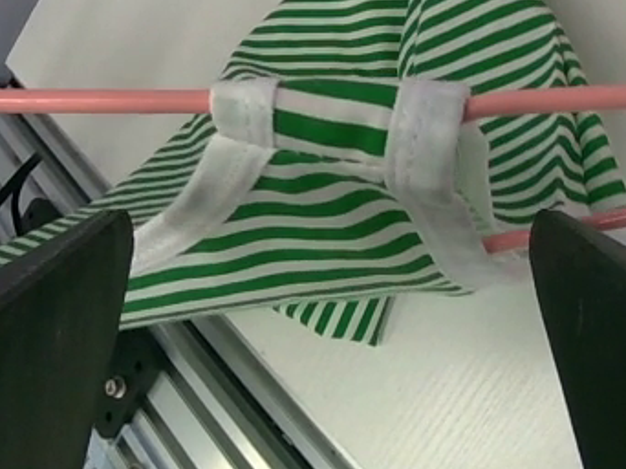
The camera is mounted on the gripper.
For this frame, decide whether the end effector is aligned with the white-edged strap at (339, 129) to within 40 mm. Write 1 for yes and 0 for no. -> 1
